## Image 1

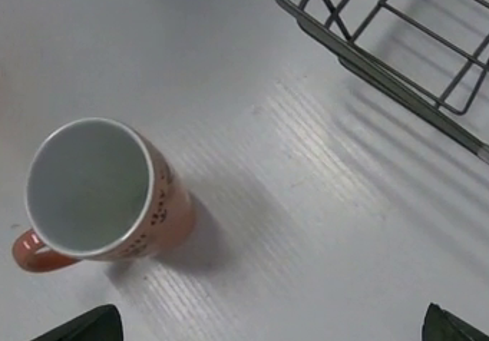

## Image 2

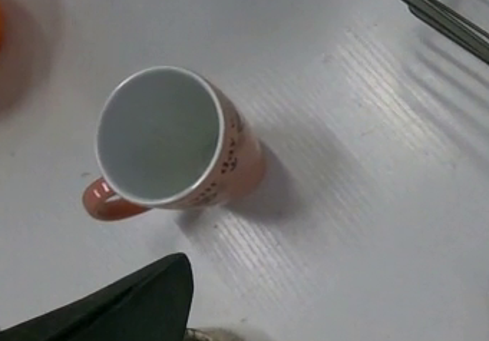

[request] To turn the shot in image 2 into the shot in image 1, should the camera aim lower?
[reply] no
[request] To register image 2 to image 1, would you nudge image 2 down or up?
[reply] down
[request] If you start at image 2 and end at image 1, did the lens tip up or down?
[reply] up
